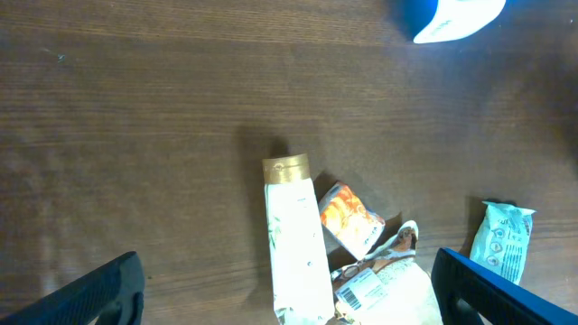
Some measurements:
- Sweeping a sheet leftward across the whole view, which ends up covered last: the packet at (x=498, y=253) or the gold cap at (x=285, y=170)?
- The gold cap.
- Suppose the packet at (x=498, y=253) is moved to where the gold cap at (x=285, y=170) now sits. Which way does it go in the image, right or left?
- Left.
